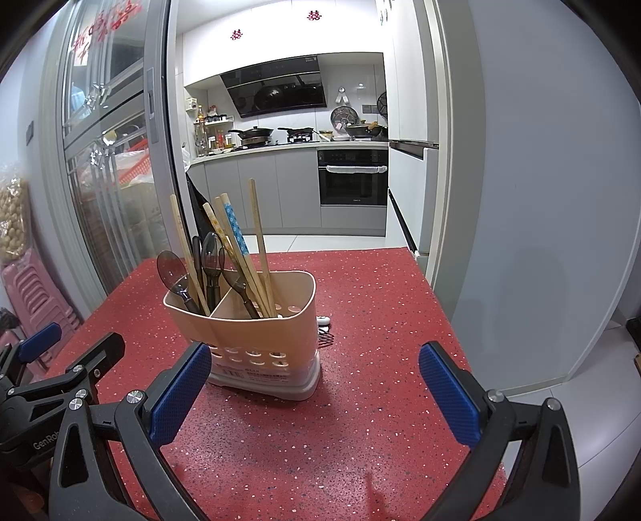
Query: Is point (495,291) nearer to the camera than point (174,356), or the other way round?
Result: Point (174,356)
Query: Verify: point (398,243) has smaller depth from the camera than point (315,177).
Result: Yes
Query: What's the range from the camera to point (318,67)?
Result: 59.1 in
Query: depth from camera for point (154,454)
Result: 1.5 in
